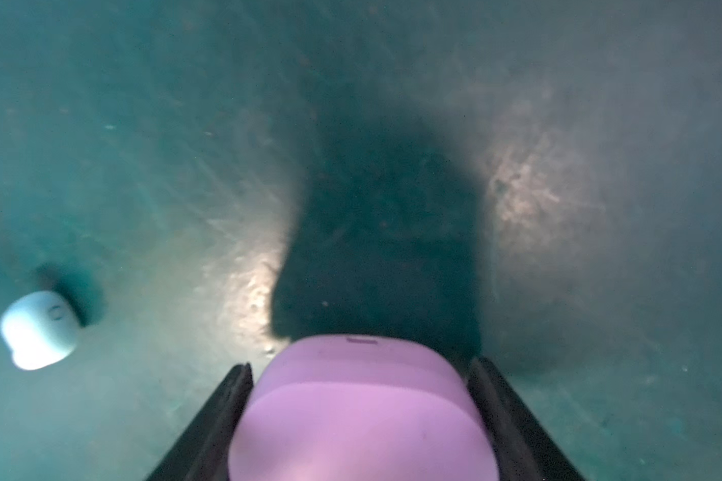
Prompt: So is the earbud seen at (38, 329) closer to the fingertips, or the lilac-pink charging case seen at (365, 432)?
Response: the lilac-pink charging case

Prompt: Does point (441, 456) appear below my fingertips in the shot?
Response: yes

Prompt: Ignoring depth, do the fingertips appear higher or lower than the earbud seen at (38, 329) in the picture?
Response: lower

